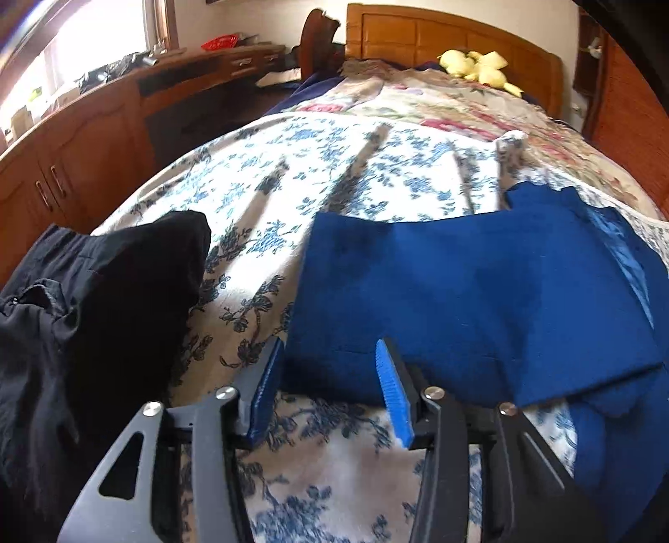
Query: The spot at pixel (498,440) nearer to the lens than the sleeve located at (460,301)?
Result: yes
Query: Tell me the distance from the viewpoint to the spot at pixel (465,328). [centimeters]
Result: The camera is 13.2 cm from the spot at pixel (465,328).
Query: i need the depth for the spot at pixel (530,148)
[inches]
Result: About 17.0 in.
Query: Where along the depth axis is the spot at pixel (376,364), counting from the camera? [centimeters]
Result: The camera is 12.5 cm from the spot at pixel (376,364).
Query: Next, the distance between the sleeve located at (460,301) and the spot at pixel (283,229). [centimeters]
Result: Best guess: 13.8 cm.
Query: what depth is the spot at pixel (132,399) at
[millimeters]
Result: 86 mm, roughly.
